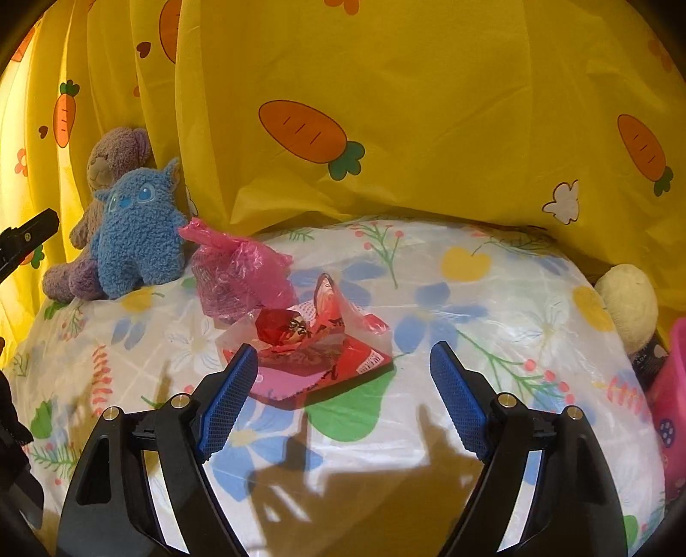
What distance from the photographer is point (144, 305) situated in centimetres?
28.8

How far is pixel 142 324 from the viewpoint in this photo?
0.272 meters

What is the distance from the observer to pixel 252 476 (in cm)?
14.3

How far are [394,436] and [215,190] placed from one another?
13.34 inches

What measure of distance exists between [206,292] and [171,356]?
0.084m

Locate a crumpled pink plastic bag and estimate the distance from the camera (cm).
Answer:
[240,274], 23.4 cm

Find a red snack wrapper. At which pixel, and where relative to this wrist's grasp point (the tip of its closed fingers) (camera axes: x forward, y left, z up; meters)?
(317, 356), offset (0.048, 0.017, -0.016)

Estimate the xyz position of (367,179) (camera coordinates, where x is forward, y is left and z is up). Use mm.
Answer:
(351, -37, 141)

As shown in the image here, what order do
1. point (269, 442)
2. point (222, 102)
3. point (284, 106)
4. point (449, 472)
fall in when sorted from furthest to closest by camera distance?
point (284, 106) > point (222, 102) > point (269, 442) > point (449, 472)

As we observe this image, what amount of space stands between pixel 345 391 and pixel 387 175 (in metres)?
0.271

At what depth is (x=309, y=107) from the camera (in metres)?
0.310

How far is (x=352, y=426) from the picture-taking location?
174 mm

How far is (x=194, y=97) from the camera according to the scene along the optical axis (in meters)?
0.221

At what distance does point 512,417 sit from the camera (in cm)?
6.1

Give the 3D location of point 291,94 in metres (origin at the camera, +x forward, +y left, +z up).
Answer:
(0.297, 0.069, 0.259)

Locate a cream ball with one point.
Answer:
(628, 306)

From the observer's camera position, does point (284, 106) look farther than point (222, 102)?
Yes

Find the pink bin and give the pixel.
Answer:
[671, 386]

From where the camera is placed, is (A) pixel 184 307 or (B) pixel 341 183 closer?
(A) pixel 184 307

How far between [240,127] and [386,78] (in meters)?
0.201

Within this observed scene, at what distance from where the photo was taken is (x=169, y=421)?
0.059 metres
